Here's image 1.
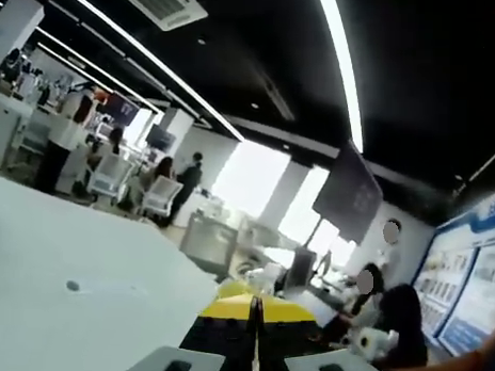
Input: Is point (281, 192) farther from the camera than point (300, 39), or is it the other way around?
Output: Point (281, 192)
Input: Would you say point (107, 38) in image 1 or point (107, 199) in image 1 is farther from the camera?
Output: Point (107, 38) in image 1
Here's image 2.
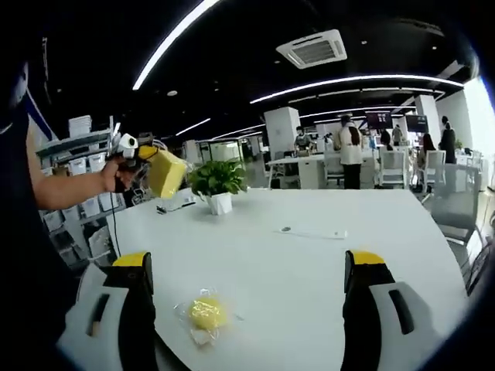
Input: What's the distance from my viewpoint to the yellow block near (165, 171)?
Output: 0.29 m
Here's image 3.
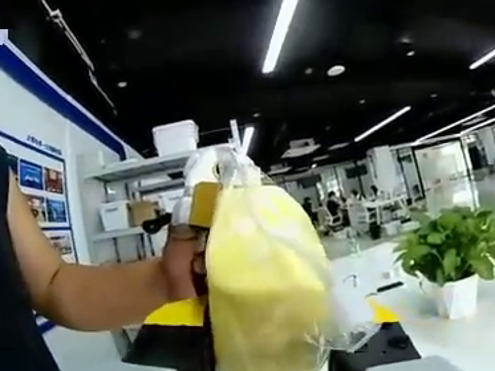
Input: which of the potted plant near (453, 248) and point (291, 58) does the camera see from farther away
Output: Point (291, 58)
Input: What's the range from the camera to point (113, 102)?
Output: 3.07 m
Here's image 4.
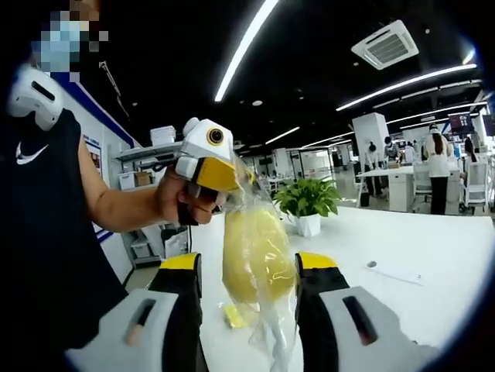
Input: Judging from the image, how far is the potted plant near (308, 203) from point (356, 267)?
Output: 0.40 m
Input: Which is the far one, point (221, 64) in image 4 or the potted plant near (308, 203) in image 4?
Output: Point (221, 64) in image 4
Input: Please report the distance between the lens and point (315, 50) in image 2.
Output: 1.60 m
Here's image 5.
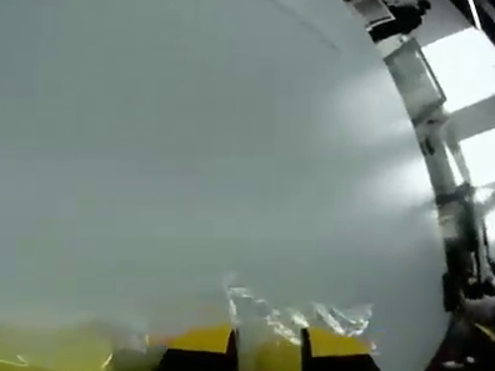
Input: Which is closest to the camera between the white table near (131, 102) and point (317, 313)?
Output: The white table near (131, 102)
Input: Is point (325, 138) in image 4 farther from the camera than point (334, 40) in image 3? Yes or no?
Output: Yes
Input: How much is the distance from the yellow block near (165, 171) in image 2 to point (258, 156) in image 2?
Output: 5.83 m
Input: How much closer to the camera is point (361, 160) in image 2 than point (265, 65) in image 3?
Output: 0.57 m
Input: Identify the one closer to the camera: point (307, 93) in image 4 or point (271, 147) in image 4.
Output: Point (307, 93) in image 4
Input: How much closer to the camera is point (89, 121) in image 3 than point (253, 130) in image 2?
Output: 3.36 m
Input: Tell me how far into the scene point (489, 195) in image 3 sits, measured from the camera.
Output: 3.93 m
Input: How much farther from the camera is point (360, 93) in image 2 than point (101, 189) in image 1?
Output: 1.66 m
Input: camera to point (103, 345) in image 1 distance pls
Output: 0.31 m
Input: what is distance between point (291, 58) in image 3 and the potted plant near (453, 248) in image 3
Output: 2.79 m
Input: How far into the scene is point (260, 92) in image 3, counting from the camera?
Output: 3.56 m
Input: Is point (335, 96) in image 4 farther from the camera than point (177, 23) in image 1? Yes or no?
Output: Yes
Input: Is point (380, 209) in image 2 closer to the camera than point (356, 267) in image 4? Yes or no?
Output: No
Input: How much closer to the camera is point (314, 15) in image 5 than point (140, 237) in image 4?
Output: 1.78 m
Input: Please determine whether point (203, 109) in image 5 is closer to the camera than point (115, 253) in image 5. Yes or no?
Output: No
